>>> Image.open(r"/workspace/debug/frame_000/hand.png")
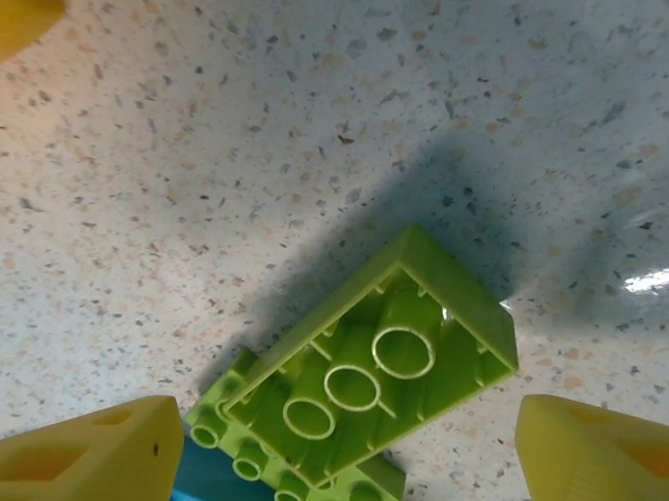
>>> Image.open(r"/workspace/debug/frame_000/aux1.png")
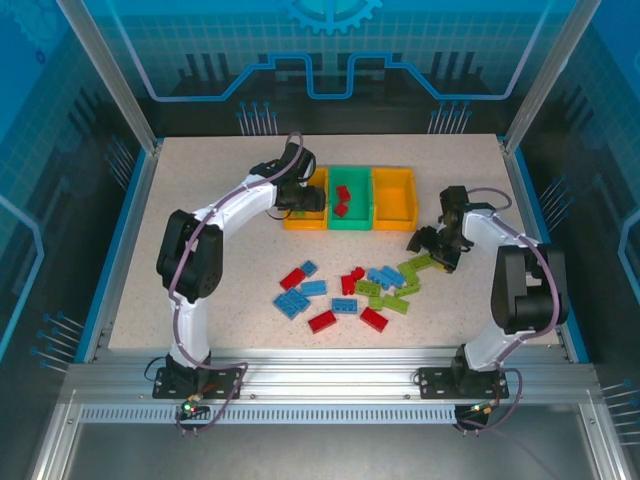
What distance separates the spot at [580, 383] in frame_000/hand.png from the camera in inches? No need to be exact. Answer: 4
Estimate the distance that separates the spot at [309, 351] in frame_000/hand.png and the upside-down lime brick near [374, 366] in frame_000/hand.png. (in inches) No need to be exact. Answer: 1
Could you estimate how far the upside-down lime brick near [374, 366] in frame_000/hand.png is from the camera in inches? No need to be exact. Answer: 4
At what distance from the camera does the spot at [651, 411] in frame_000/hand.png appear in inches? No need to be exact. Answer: 4
